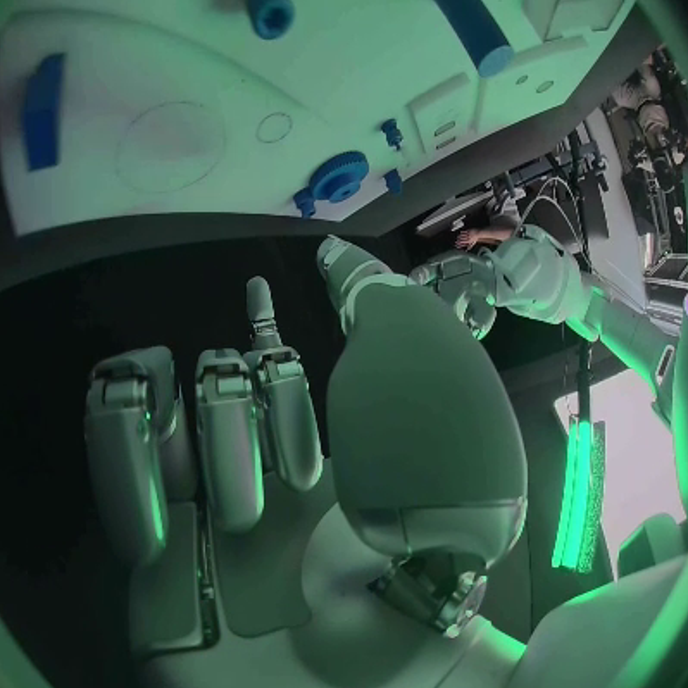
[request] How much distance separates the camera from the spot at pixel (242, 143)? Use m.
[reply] 0.115 meters
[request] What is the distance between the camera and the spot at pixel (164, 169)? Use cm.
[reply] 9.4 centimeters
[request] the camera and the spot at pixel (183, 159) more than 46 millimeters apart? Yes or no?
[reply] Yes
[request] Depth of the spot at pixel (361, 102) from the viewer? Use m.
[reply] 0.123 meters
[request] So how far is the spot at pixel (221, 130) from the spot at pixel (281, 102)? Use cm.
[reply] 3.6 centimeters
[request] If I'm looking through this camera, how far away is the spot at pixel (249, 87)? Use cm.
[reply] 7.9 centimeters
